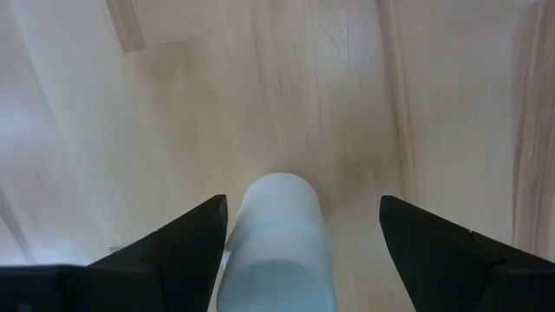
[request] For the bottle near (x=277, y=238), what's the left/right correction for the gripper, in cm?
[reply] 1.1 cm left
